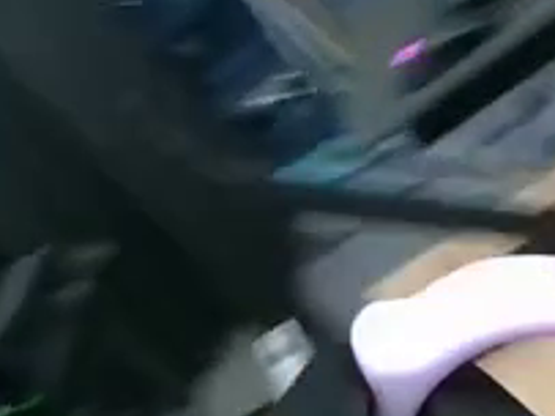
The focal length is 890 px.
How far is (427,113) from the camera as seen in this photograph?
919 mm

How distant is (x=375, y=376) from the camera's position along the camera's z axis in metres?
0.090

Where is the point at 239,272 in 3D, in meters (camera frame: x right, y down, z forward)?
(-0.026, 0.044, 0.606)

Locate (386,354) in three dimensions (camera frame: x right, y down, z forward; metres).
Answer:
(0.011, 0.015, 0.090)

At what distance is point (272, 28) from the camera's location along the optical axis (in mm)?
3602

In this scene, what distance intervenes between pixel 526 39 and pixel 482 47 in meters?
0.046

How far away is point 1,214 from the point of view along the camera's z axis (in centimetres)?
266.7

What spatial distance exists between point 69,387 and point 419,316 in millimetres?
668

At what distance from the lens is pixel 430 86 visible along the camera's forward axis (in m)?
0.932

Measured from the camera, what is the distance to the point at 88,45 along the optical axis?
21.64 inches

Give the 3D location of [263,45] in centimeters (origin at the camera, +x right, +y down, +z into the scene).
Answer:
(-5.4, -66.3, 363.5)

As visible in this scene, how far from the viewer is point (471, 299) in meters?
0.093

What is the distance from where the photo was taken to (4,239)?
2694mm

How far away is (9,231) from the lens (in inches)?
105.76
